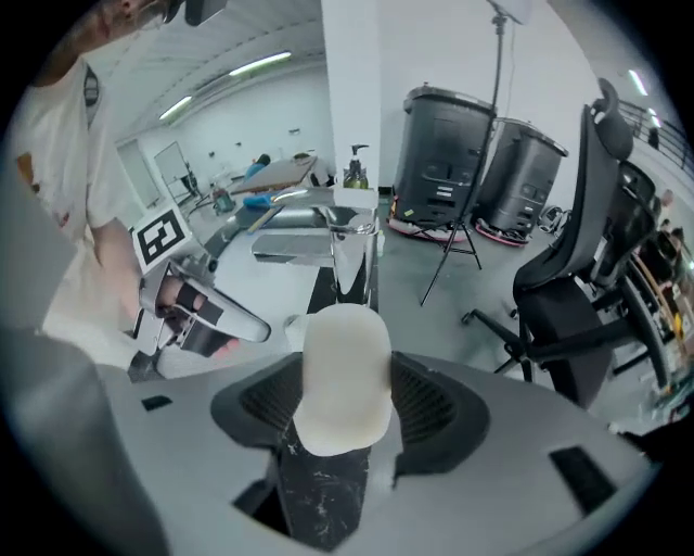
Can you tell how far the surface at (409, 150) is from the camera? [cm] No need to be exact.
That's 88cm.

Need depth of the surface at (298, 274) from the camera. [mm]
Estimated at 331mm.

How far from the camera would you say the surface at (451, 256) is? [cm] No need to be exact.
I'd say 108cm.

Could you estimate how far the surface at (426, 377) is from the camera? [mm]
About 69mm from the camera.

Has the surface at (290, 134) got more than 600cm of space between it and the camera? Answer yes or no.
no

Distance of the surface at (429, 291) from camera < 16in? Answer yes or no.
no

